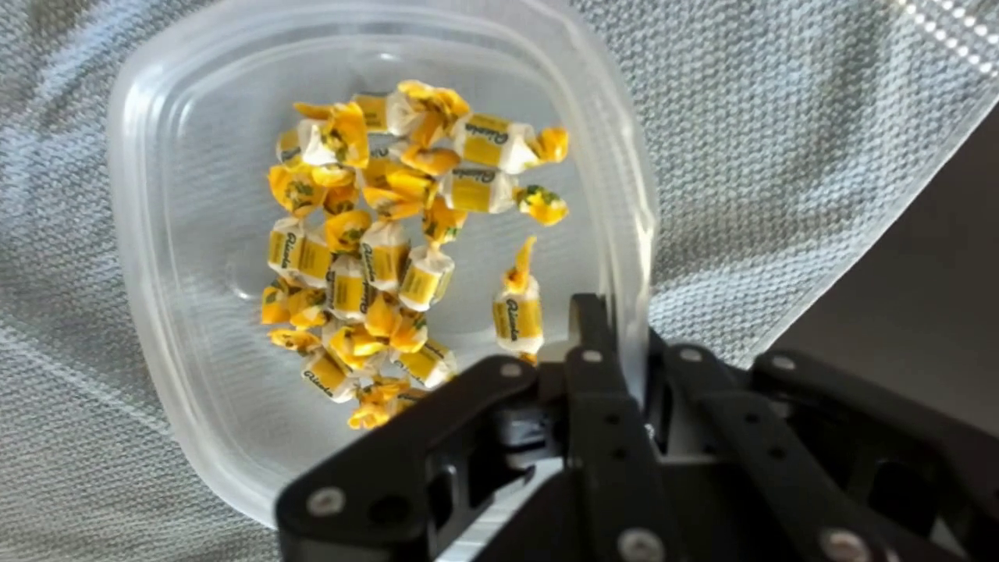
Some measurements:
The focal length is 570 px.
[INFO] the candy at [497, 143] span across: 1.5 centimeters
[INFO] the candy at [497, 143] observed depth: 17.9 centimeters
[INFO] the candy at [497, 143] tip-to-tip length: 3.6 centimeters
